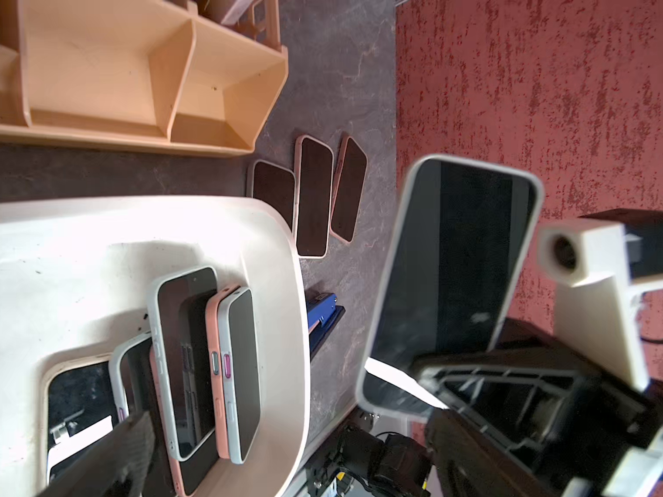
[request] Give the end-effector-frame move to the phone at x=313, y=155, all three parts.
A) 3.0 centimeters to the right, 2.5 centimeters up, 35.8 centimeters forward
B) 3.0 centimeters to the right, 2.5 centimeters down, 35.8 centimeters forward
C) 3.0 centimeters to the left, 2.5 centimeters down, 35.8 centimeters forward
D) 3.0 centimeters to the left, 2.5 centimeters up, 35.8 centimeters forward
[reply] A
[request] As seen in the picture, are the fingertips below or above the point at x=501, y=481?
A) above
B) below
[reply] A
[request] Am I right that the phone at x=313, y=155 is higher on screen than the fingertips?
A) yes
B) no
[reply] A
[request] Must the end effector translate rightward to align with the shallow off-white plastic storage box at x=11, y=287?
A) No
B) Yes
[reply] A
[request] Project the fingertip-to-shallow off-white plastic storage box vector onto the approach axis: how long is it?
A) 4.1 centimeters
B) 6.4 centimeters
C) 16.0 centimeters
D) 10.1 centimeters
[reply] D
